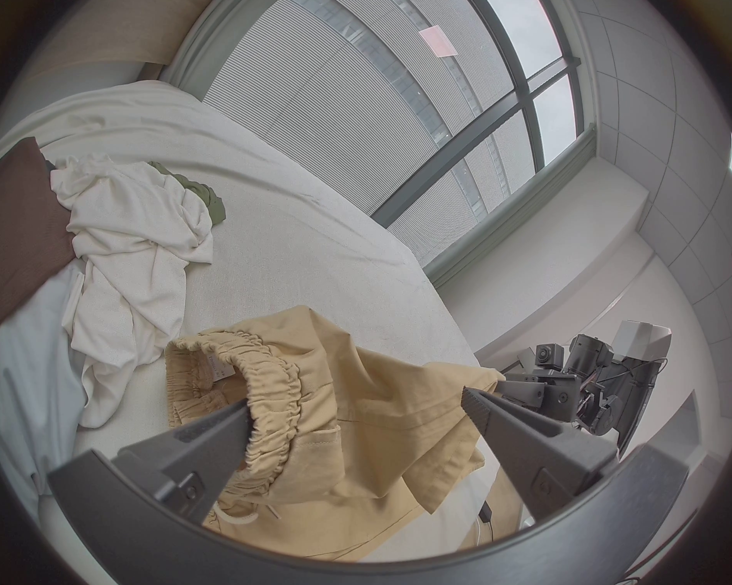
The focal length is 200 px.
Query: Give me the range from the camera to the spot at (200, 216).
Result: 211 mm
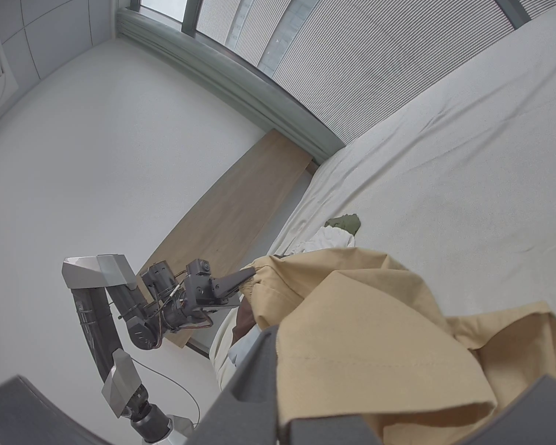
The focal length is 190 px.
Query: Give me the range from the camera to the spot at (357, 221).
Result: 503 mm
